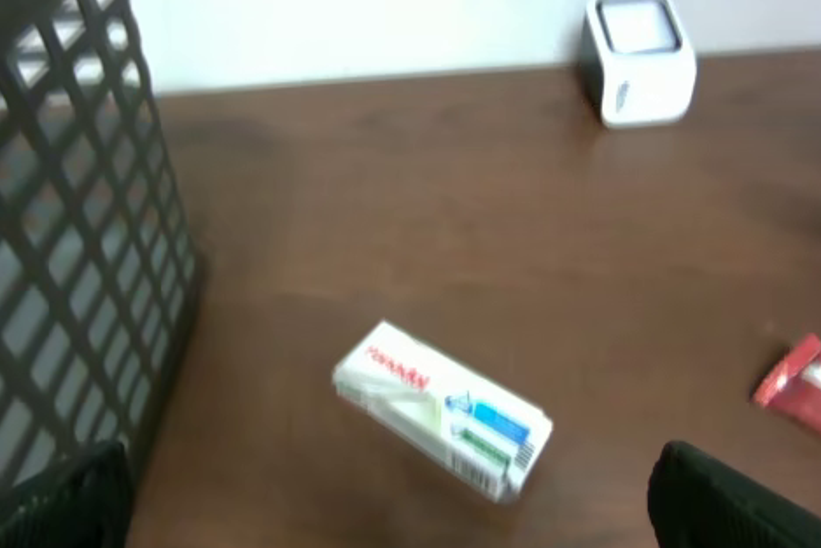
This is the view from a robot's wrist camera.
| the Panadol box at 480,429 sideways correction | right: 5.0 centimetres |
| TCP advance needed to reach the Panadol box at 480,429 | 17.6 centimetres |
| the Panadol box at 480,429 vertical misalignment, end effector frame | down: 14.8 centimetres |
